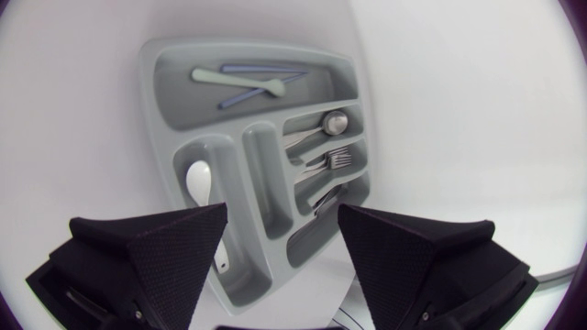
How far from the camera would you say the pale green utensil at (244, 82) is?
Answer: 231mm.
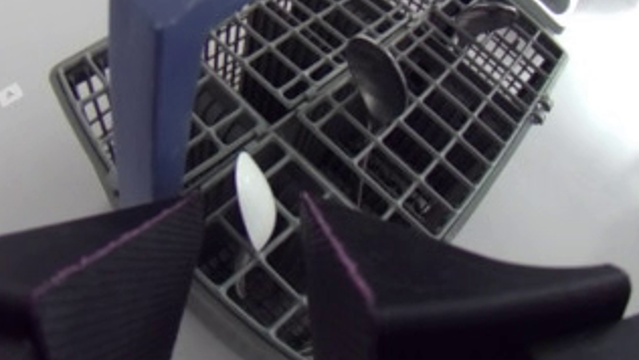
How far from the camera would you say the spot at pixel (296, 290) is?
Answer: 142mm.
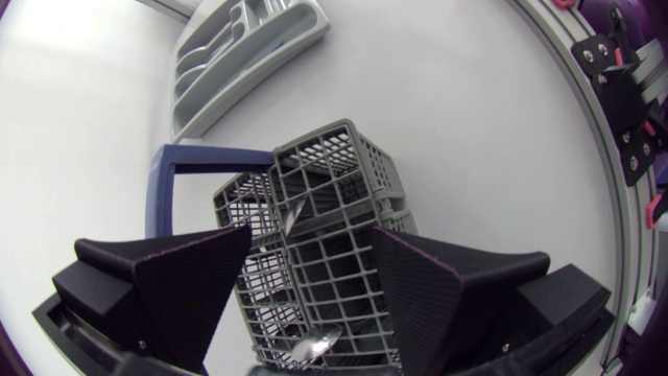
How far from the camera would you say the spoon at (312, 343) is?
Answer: 112mm.
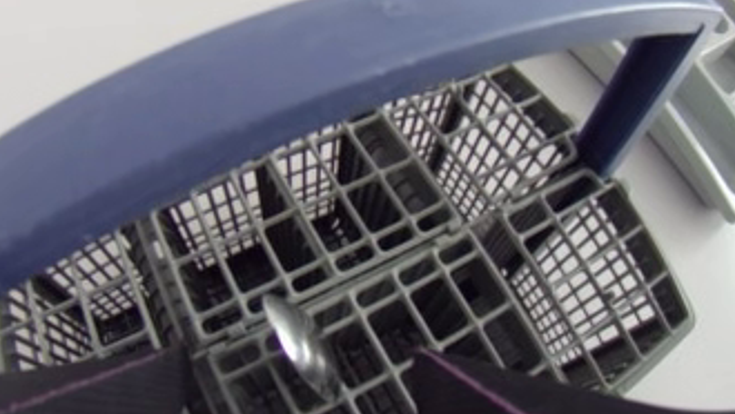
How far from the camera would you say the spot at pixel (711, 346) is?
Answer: 371mm.
